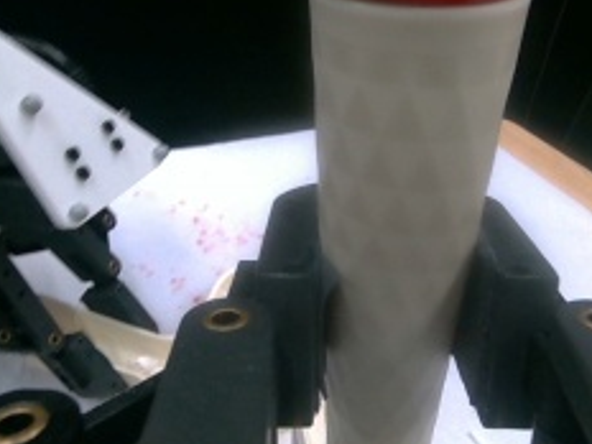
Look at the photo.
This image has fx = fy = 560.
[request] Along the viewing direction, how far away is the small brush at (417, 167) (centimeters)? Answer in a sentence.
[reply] The distance from the camera to the small brush at (417, 167) comes out to 6.9 cm.
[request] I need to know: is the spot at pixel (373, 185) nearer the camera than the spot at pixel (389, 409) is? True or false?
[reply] true
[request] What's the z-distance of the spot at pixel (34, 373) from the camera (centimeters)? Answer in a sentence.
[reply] From the viewpoint of this photo, the spot at pixel (34, 373) is 27.6 cm away.
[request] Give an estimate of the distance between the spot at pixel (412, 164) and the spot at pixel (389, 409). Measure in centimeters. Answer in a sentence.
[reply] As the crow flies, the spot at pixel (412, 164) to the spot at pixel (389, 409) is 4.7 cm.
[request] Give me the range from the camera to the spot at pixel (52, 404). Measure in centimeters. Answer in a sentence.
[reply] The range from the camera to the spot at pixel (52, 404) is 6.3 cm.
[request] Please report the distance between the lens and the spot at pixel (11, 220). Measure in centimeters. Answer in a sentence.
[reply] The range from the camera to the spot at pixel (11, 220) is 20.8 cm.
